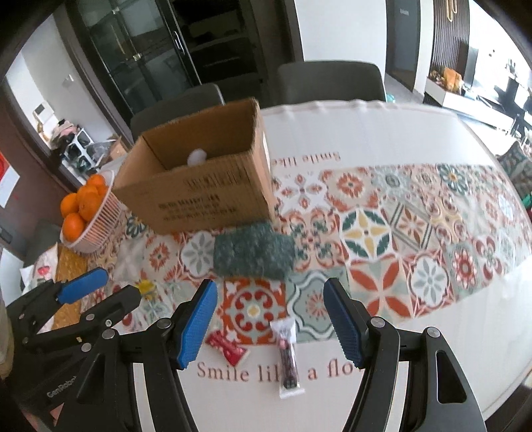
Do you think the red snack packet or the dark green cloth at (253, 251) is closer to the camera? red snack packet
how far between the dark green cloth at (253, 251) and the red snack packet at (233, 353)
Use centimetres. Number only. 14.7
Give the true size of the dark green cloth at (253, 251) along its longest axis. Use centimetres. Number only. 12.2
